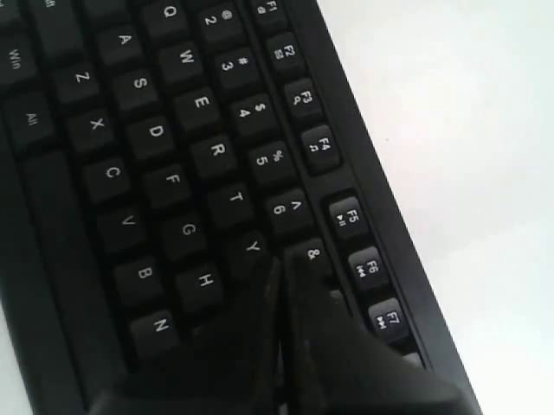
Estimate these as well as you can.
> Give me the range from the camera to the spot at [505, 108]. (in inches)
7.1 inches.
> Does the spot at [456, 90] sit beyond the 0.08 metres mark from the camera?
Yes.
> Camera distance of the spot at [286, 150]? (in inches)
6.1 inches.
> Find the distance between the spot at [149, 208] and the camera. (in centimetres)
15.2 centimetres.
